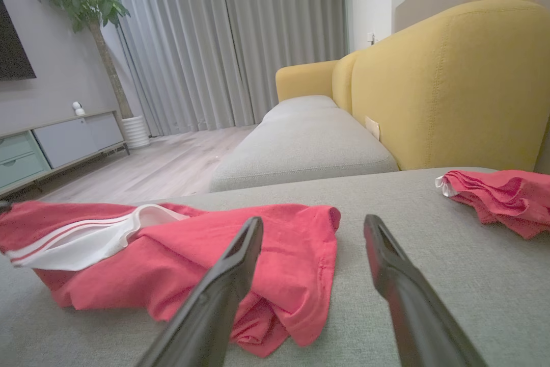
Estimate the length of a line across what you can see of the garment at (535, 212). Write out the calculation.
Real size ≈ 6.6 cm
Endpoints: (530, 238), (543, 174)
Size in pixels = √((543 − 530)² + (238 − 174)²) = 65 px
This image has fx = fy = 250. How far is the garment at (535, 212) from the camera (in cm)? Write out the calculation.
Depth = focal length × real size ÷ size in pixels = 250 × 6.6 ÷ 65 = 25.4 cm
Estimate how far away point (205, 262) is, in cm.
21.7
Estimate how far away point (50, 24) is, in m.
2.25
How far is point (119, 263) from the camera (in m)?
0.23
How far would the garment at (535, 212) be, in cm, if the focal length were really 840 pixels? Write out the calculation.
Depth = focal length × real size ÷ size in pixels = 840 × 6.6 ÷ 65 = 85.3 cm
